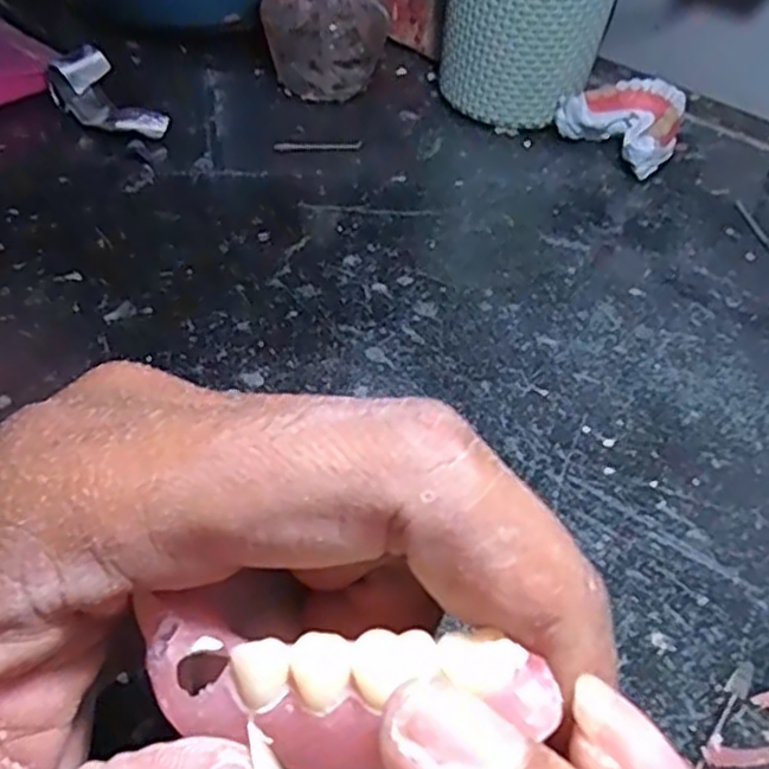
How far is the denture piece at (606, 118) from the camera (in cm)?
45.0
